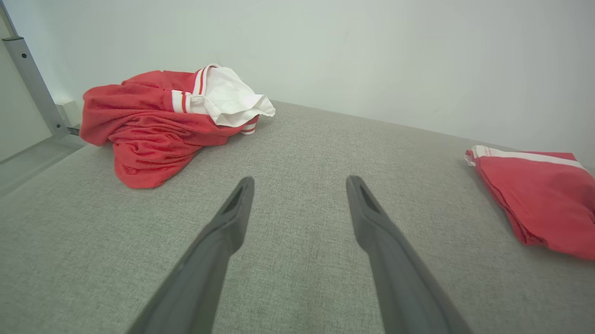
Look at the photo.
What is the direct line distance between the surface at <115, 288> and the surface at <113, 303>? Around 0.4 in.
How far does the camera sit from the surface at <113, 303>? Around 5.9 in.
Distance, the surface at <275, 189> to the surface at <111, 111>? Around 6.9 in.
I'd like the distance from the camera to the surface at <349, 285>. Around 6.7 in.
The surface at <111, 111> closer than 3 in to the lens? No.
